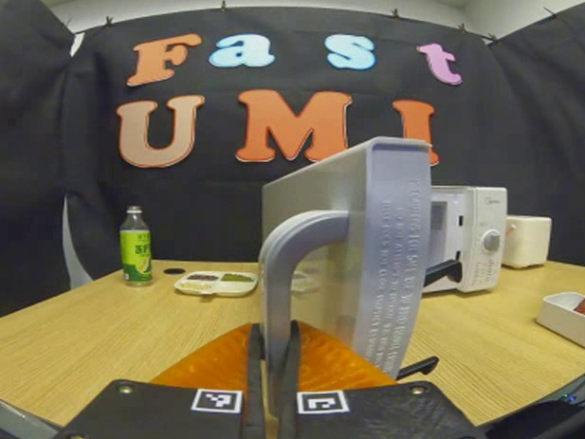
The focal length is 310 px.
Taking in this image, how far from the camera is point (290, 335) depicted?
0.126 meters

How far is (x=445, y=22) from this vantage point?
53.27 inches

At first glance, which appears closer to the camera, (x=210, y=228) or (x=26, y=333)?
(x=26, y=333)

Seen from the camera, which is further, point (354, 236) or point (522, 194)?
point (522, 194)

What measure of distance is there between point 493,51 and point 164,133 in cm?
160.0

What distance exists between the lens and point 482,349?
0.285 meters

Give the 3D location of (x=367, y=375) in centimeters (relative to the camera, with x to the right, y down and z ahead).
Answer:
(2.8, 6.3, 9.2)

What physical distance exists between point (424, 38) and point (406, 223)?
4.566 feet

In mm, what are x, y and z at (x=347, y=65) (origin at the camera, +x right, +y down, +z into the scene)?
(218, -641, 980)

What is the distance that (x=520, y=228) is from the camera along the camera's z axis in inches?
23.23

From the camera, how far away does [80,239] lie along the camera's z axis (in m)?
0.902

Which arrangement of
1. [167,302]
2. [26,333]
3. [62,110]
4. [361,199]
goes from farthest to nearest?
[62,110] > [167,302] > [26,333] > [361,199]

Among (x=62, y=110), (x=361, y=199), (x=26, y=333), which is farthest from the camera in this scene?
(x=62, y=110)

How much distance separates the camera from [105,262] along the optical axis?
3.142 feet

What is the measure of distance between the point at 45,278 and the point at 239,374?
105.4 centimetres

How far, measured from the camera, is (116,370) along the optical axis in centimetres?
23.4

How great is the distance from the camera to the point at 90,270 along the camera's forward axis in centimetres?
93.4

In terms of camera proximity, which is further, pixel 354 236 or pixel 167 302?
pixel 167 302

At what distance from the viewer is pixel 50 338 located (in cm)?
25.9

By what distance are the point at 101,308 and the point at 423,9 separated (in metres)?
2.264

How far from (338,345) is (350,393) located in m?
0.041

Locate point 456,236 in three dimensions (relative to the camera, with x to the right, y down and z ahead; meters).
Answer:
(0.309, 0.039, 0.511)

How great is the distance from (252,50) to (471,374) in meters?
1.197
